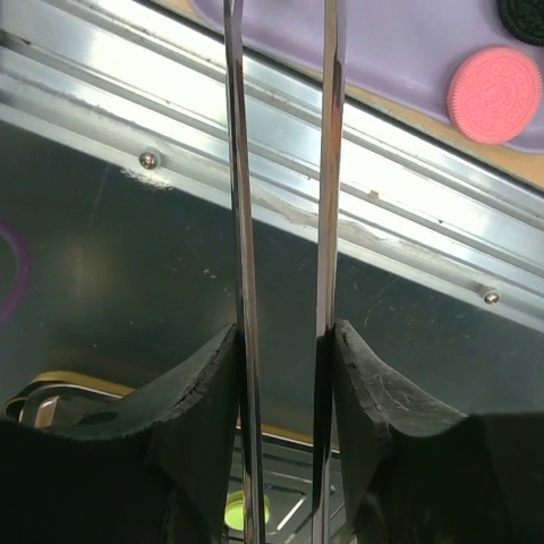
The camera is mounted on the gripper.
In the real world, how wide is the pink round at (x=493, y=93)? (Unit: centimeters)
around 4.5 centimeters
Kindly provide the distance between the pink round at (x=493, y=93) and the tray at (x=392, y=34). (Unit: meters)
around 0.055 meters
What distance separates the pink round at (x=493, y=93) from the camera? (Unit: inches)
around 8.3 inches
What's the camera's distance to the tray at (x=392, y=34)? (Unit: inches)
around 8.2 inches
